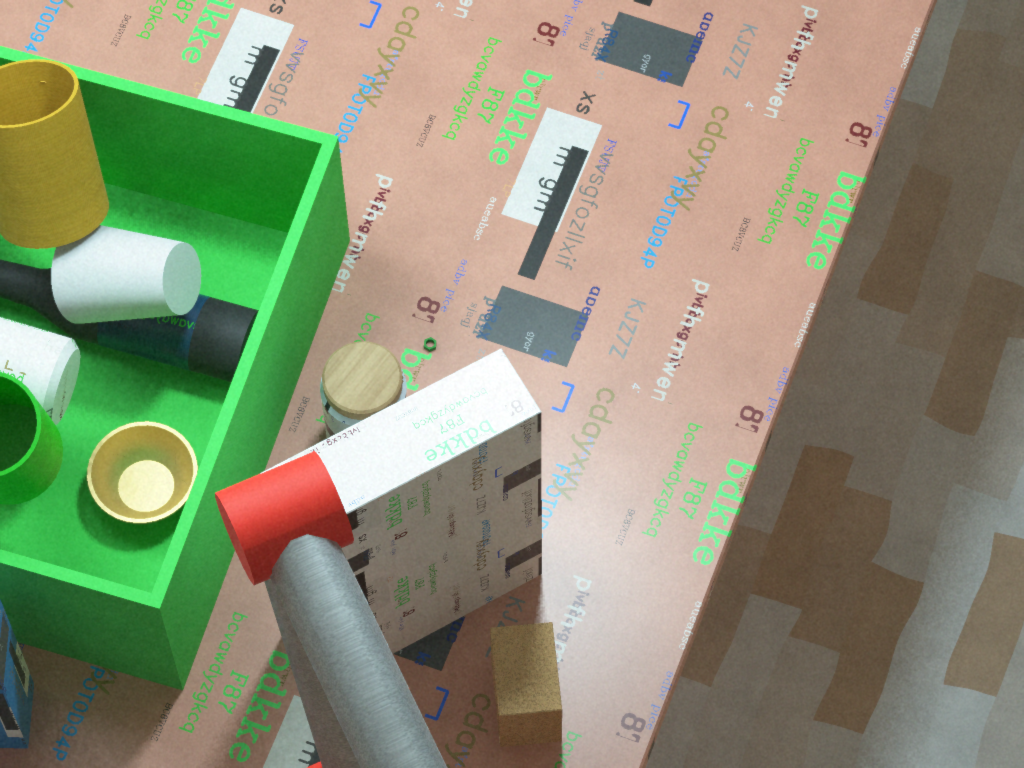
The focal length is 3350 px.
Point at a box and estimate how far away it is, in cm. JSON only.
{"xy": [526, 684], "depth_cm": 245.1}
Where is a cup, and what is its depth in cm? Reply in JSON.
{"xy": [124, 277], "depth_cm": 251.2}
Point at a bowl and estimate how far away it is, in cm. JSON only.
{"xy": [142, 472], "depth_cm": 259.6}
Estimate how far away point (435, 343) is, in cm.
264.3
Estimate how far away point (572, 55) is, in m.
2.759
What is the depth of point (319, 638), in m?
2.043
